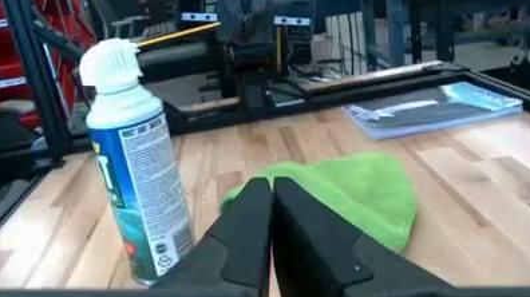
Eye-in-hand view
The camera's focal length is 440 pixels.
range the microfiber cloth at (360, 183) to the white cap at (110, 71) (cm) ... 25
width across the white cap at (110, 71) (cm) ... 4
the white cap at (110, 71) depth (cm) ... 35
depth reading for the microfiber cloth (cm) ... 42
